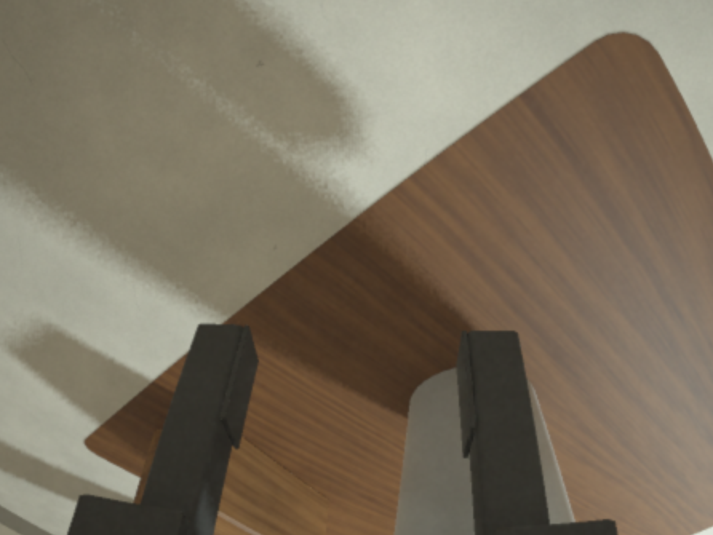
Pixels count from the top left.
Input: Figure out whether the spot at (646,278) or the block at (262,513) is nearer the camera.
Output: Closer: the spot at (646,278)
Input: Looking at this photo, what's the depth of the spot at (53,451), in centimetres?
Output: Somewhere near 26.2 centimetres.
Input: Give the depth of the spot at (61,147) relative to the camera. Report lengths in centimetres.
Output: Approximately 13.2 centimetres.
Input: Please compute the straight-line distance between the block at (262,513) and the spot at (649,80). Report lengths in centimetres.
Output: About 21.8 centimetres.
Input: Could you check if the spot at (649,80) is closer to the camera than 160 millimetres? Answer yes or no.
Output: Yes.
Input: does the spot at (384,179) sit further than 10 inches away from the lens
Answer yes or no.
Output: No.
